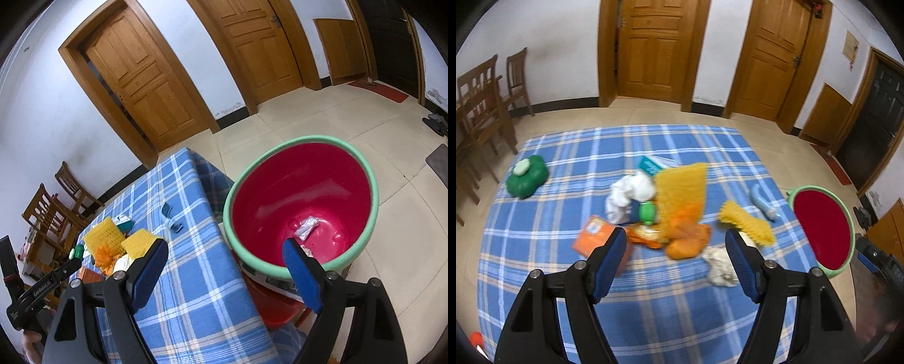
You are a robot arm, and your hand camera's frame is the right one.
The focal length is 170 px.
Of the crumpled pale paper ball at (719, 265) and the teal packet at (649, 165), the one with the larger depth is the teal packet.
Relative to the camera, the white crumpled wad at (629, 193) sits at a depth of seven inches.
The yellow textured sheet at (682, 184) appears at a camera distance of seven inches.
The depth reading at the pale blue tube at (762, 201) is ten inches.
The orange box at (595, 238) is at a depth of six inches.
